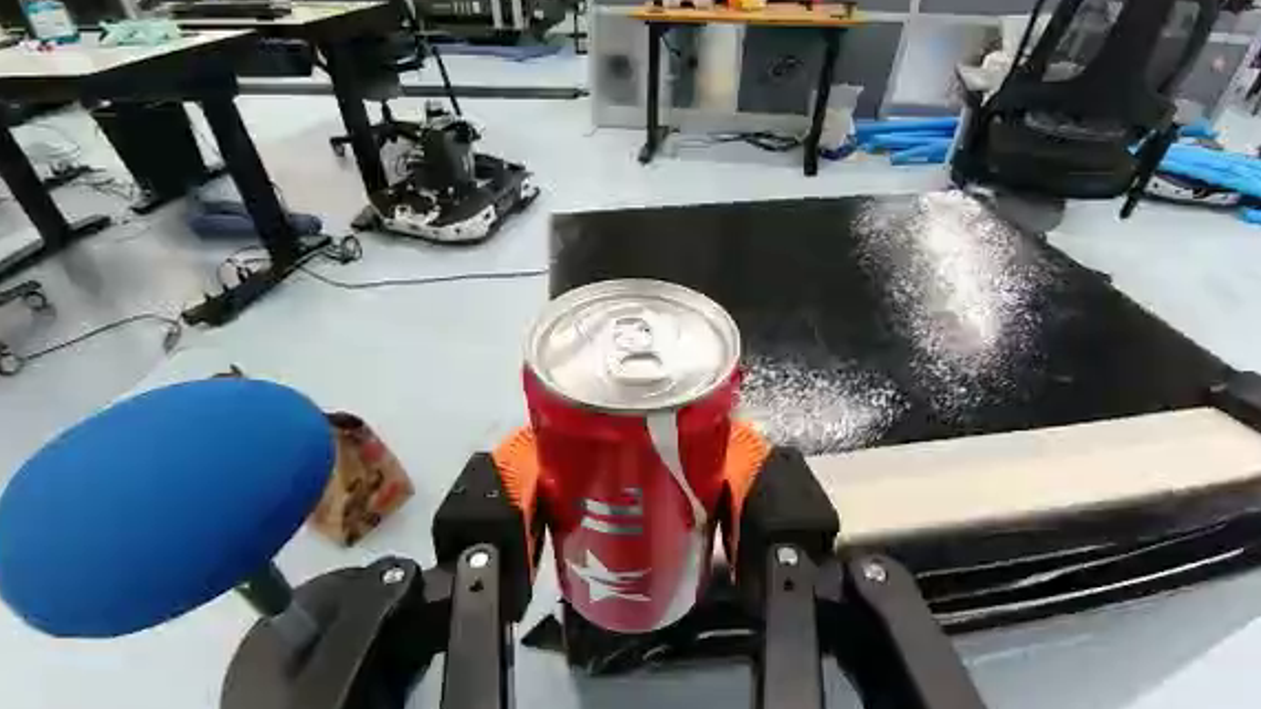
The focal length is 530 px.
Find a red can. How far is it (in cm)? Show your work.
Pixel: (630, 358)
Opposite edges: (539, 456), (723, 456)
Apparent size = 723 − 539 = 184 px
Real size ≈ 4.9 cm
Distance from the camera = focal length × real size ÷ apparent size = 530 × 4.9 ÷ 184 = 14.1 cm
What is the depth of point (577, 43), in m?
5.357
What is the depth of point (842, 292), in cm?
43.2
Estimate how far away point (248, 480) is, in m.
0.529
